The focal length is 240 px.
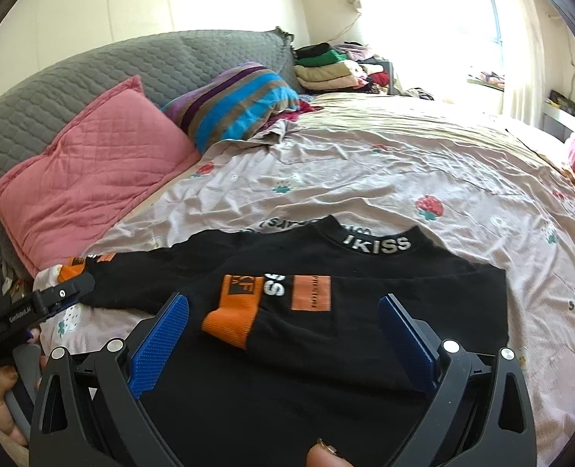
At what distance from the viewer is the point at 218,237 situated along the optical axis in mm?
346

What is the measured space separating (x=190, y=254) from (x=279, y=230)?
139mm

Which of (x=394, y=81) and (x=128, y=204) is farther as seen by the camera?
(x=394, y=81)

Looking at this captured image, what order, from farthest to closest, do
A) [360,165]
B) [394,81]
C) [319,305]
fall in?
[394,81] → [360,165] → [319,305]

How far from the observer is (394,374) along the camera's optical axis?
162 mm

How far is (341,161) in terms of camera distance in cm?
52.5

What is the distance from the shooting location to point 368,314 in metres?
0.227

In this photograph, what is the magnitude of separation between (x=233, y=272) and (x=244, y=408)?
171 millimetres

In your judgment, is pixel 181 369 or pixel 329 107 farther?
pixel 329 107

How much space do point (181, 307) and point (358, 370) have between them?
16.2cm

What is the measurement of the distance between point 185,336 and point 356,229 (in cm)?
27.5

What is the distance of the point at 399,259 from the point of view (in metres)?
0.278

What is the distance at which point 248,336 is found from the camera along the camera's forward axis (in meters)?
0.207

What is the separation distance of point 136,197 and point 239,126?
39.2cm

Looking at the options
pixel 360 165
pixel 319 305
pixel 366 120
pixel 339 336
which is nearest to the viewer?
pixel 339 336

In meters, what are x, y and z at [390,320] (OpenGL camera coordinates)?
(0.048, -0.041, -0.097)

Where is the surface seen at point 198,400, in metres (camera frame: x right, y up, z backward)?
(-0.078, -0.148, -0.159)

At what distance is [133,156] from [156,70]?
0.453 meters

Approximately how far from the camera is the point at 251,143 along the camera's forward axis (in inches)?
25.85

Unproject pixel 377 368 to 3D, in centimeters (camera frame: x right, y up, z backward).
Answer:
(8.1, -12.1, -17.5)

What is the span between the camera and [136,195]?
0.563 meters

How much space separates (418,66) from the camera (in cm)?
176.7
